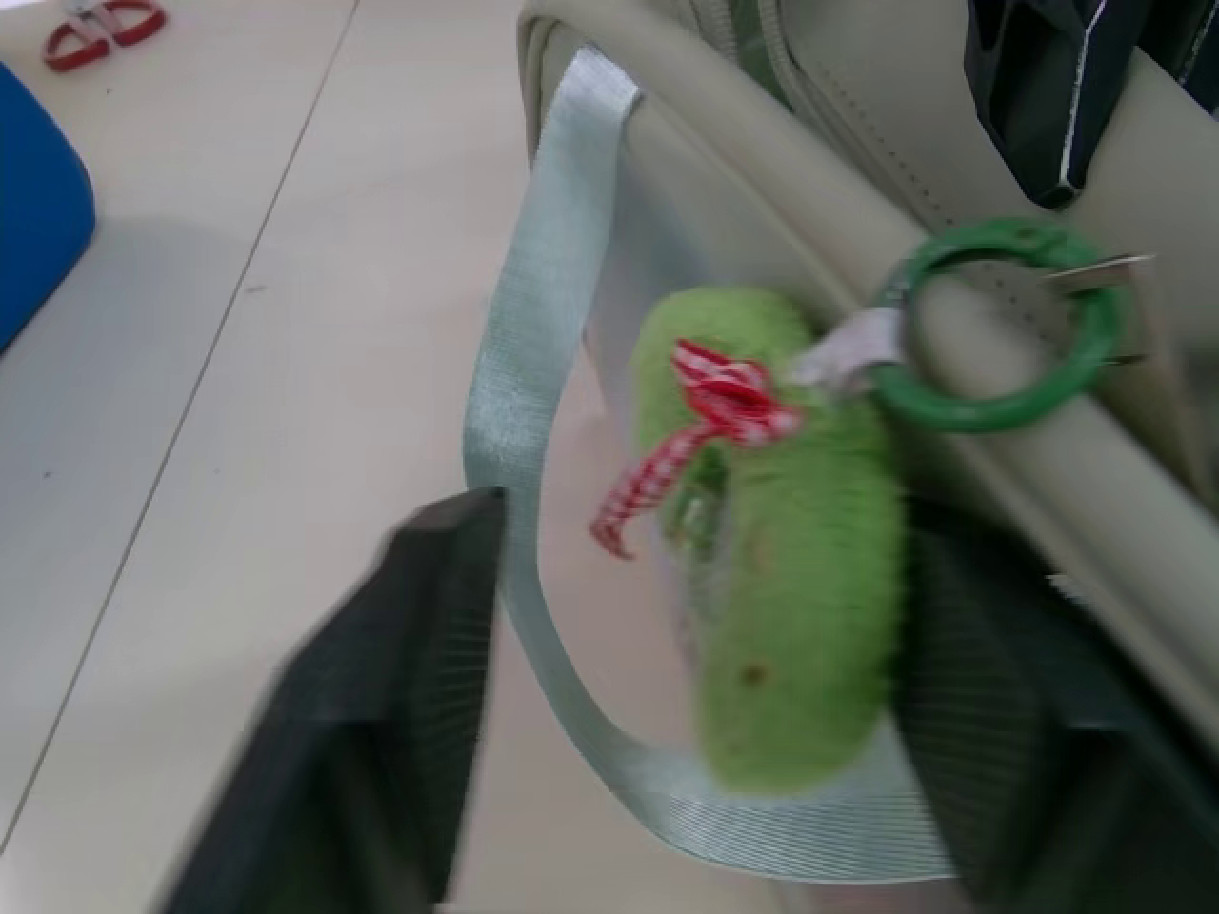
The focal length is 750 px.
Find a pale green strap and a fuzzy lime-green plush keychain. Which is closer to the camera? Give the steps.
Pale green strap: at (505, 438), depth: about 13.7 cm
Fuzzy lime-green plush keychain: at (802, 543), depth: about 7.7 cm
Compare the depths: 7.7 < 13.7
Closer to the camera: fuzzy lime-green plush keychain
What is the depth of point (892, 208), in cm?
7.4
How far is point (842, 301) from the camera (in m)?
0.08
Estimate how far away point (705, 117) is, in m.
0.09
